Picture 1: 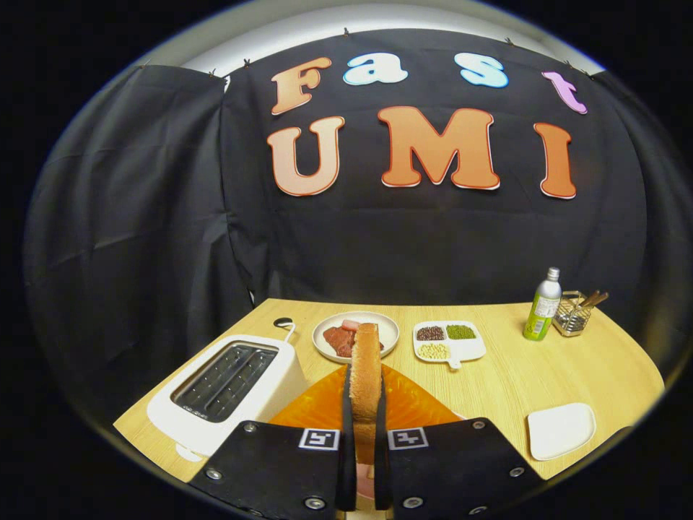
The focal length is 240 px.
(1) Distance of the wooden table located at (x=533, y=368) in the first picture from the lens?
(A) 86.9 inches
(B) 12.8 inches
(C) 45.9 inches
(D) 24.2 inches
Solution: B
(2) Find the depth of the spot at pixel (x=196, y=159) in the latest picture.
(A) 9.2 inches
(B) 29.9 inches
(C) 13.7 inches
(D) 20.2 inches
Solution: B
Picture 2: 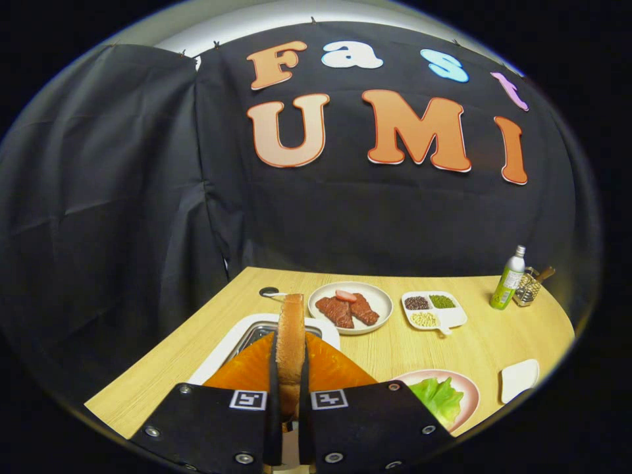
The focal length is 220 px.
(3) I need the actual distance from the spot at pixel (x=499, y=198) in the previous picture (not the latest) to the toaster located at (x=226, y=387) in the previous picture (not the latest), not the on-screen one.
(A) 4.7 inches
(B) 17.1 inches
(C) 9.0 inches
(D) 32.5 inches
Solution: D
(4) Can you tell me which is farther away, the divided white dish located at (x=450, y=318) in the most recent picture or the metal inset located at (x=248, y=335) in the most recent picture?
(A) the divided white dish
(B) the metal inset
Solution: A
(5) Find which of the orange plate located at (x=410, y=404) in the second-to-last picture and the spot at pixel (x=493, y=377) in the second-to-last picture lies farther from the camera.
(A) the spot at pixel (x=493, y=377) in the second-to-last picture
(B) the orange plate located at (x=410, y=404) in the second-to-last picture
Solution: A
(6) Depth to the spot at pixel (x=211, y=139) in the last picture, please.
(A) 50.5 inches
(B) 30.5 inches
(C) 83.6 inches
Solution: B
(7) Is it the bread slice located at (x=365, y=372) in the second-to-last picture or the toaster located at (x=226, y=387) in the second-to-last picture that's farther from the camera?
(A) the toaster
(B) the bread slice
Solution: A
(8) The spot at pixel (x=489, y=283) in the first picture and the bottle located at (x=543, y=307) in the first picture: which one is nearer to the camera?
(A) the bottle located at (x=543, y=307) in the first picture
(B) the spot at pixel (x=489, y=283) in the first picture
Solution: A
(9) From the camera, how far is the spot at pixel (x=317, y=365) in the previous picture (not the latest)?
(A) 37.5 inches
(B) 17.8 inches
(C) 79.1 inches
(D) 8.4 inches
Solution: B
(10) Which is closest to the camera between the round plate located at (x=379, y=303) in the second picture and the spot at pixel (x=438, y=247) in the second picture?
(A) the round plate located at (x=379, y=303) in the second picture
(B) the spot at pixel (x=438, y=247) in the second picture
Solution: A
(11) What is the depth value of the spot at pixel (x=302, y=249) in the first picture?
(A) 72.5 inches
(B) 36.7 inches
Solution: B
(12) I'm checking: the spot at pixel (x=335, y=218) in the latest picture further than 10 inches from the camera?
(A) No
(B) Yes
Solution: B
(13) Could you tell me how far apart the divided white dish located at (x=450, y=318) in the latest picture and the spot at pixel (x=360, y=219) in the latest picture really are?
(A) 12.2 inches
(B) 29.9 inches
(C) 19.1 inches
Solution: C
